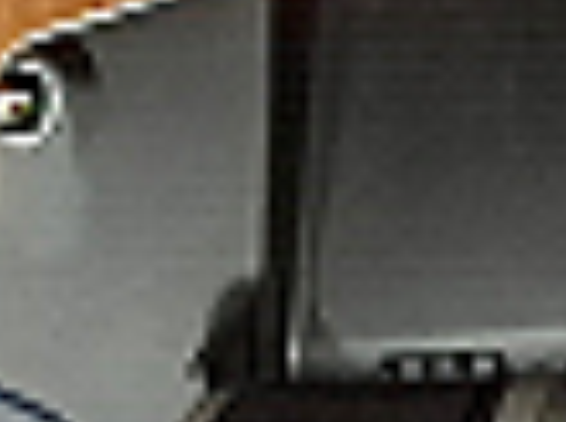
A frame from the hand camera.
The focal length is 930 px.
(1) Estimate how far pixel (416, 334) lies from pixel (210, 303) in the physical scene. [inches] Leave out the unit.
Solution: 4.5
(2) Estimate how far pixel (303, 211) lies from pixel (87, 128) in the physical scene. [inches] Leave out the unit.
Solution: 5.9
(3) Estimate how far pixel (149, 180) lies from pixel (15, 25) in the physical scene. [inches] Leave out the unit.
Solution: 21.4
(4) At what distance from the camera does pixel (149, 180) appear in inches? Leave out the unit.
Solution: 22.2
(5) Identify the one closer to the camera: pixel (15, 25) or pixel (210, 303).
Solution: pixel (210, 303)
